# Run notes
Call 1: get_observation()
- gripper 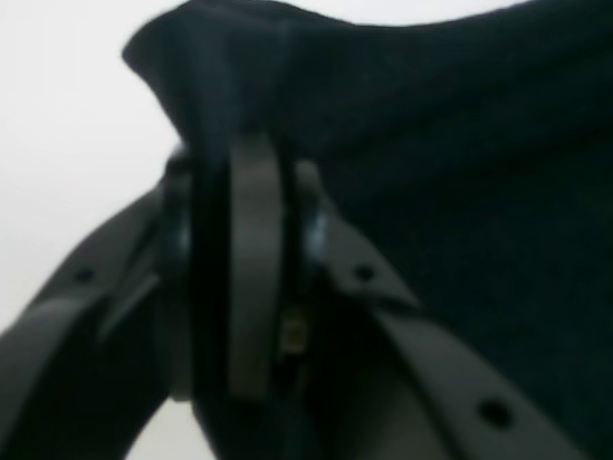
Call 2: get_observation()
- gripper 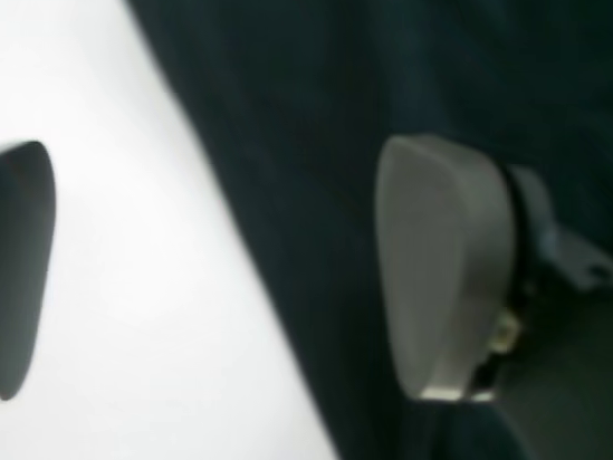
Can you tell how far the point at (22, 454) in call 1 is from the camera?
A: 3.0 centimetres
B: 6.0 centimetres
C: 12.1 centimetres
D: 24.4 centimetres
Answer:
B
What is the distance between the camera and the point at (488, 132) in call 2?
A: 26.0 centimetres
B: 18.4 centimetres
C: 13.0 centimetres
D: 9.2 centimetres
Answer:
B
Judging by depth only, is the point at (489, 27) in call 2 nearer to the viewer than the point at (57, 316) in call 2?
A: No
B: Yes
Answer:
B
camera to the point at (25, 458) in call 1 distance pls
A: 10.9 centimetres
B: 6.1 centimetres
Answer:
B
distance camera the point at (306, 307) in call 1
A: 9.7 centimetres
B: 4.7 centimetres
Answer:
A
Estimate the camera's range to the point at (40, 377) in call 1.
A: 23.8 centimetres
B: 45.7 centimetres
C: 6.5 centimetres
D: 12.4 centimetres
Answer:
C
